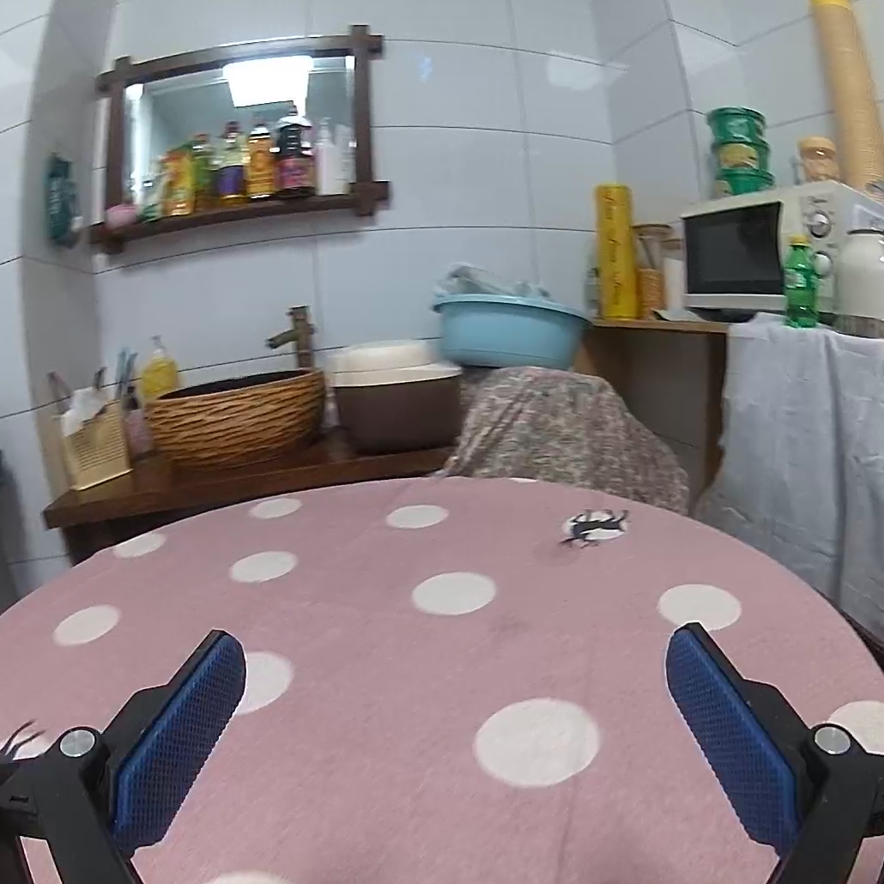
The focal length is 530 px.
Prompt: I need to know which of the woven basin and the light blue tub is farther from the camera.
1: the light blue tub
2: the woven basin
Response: 1

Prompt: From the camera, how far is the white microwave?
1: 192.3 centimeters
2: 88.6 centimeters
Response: 2

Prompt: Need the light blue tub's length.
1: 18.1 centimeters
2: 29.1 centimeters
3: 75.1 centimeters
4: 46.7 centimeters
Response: 2

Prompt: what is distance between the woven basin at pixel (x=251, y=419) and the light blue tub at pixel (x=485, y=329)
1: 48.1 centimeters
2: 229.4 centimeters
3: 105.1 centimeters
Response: 1

